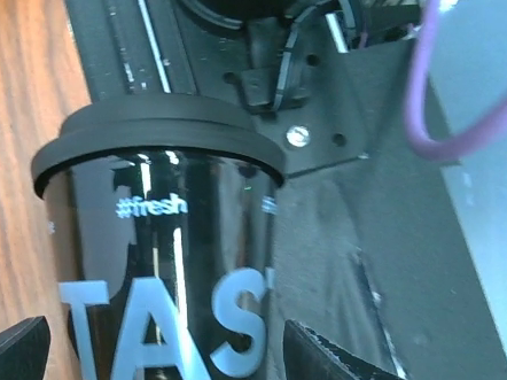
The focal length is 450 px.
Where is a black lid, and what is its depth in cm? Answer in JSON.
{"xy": [142, 121], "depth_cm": 12.2}
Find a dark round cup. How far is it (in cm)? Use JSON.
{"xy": [155, 184], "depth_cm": 12.2}
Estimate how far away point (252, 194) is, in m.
0.133
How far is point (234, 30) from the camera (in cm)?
20.2
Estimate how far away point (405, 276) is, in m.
0.201
